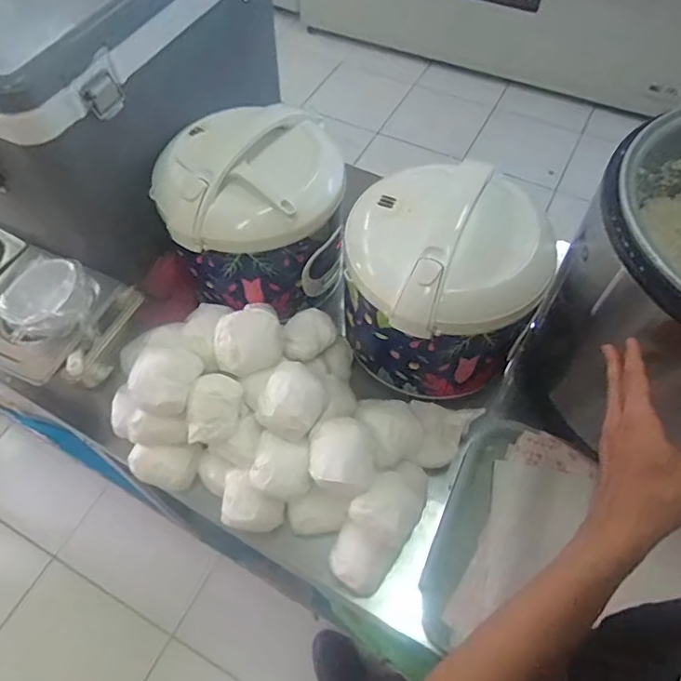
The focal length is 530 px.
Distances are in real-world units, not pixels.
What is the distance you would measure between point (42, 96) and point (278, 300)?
0.361 m

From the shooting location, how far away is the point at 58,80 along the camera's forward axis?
55.7 centimetres

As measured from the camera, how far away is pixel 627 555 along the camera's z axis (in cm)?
38.0

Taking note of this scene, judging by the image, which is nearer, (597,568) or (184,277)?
(597,568)

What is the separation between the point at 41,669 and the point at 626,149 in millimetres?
1654

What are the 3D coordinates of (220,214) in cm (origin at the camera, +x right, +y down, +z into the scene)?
(-14.8, -15.5, 65.7)

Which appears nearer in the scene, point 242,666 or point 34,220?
point 34,220

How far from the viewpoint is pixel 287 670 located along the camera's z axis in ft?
4.378

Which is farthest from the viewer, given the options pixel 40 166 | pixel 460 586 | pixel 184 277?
pixel 184 277

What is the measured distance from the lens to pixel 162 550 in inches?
62.82

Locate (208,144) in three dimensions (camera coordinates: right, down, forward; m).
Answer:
(-0.169, -0.251, 0.684)

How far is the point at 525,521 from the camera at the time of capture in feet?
2.163

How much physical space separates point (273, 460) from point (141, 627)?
3.506 feet

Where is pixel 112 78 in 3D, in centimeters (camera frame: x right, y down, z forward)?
(-26.1, -30.0, 61.1)

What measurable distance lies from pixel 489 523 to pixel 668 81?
244.5 centimetres

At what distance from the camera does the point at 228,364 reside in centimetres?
64.5

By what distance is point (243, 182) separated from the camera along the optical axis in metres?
0.653

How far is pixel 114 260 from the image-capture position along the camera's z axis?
0.772 meters

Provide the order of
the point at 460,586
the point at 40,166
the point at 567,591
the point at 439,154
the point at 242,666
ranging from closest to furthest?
the point at 567,591
the point at 460,586
the point at 40,166
the point at 242,666
the point at 439,154

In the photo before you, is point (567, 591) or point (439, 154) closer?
point (567, 591)

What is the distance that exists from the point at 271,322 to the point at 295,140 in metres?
0.247

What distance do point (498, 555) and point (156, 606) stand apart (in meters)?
1.149

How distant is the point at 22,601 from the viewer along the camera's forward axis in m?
1.404
